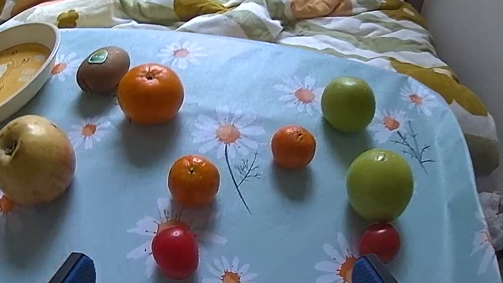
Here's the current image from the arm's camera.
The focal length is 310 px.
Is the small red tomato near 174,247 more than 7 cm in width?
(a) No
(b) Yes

(a) No

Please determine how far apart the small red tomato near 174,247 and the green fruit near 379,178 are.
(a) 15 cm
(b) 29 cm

(a) 15 cm

